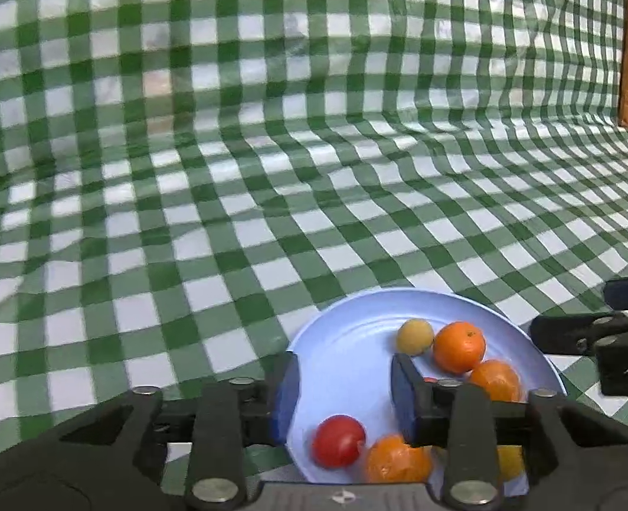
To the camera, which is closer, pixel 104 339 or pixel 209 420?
pixel 209 420

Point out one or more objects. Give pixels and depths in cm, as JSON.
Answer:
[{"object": "red tomato", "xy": [339, 441], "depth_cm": 23.5}, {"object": "blue plate", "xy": [342, 335], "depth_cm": 31.5}]

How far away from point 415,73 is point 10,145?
572mm

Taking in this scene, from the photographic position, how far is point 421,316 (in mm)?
334

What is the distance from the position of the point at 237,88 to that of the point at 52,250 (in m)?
0.300

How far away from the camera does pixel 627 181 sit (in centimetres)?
61.5

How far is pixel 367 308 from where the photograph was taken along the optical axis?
328mm

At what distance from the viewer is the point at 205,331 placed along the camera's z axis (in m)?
0.323

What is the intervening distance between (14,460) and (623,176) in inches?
33.32

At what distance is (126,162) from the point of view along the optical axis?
1.610 ft

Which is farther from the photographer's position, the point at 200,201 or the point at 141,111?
the point at 141,111

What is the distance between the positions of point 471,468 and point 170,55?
529 millimetres

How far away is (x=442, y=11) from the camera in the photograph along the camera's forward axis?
58.6cm

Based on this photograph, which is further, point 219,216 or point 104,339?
point 219,216

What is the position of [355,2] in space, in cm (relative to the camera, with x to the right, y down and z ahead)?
(5.1, -35.0, 53.4)

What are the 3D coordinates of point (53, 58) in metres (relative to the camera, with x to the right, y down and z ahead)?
(-0.303, -0.223, 0.401)

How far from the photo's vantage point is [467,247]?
42.7cm

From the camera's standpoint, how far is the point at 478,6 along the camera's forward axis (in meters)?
0.604
